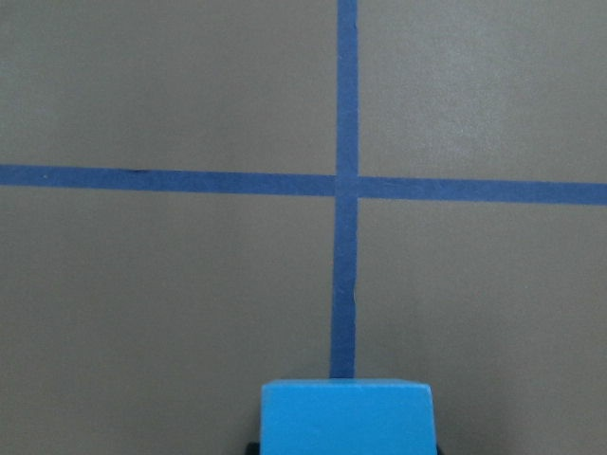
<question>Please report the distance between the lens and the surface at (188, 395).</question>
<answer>Approximately 17.4 centimeters.</answer>
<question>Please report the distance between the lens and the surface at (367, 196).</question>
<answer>Approximately 19.3 centimeters.</answer>
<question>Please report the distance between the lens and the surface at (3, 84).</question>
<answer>Approximately 21.3 centimeters.</answer>
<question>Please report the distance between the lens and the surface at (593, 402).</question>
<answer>Approximately 17.0 centimeters.</answer>
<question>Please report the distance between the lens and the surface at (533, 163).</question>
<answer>Approximately 19.5 centimeters.</answer>
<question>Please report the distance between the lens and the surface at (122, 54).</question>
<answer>Approximately 21.5 centimeters.</answer>
